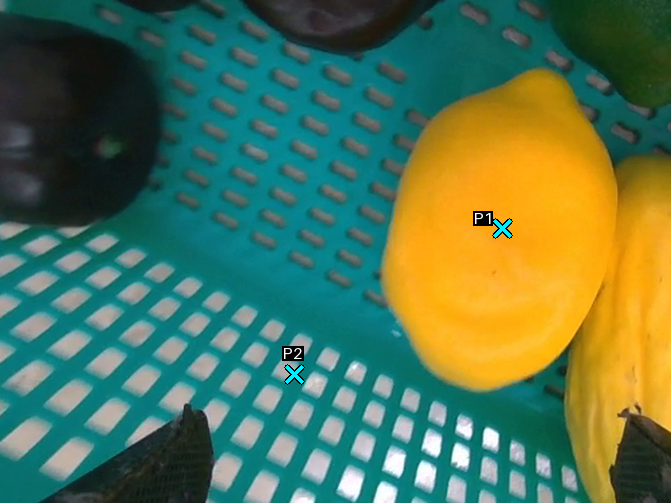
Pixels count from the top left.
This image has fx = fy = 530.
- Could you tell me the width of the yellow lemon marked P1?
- about 6.4 centimeters
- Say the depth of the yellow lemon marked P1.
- about 12.2 centimeters
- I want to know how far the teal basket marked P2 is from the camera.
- about 16.8 centimeters
